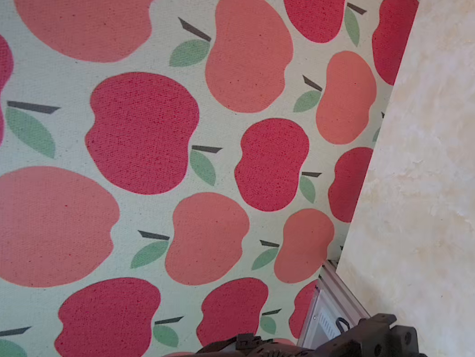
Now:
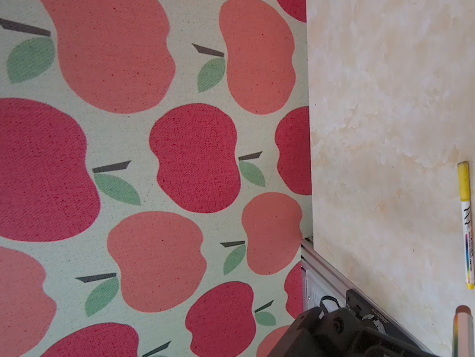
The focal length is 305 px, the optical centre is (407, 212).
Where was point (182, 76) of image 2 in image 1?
[286, 96]
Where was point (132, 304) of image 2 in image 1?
[168, 270]
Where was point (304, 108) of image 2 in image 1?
[366, 149]
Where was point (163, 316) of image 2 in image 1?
[188, 290]
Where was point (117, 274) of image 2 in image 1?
[169, 238]
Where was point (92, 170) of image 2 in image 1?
[192, 146]
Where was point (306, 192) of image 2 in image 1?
[345, 219]
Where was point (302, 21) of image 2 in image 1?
[389, 83]
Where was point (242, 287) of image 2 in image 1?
[260, 287]
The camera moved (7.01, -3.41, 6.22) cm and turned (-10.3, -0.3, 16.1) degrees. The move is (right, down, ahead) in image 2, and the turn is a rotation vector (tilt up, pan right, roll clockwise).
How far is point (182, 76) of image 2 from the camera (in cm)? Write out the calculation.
Match in image 1: (286, 96)
Lens distortion: small, but non-square pixels can throw off triangulation
Depth ≈ 50.4 cm
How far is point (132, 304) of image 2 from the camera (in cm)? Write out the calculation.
Match in image 1: (168, 270)
Lens distortion: small, but non-square pixels can throw off triangulation
Depth ≈ 54.6 cm
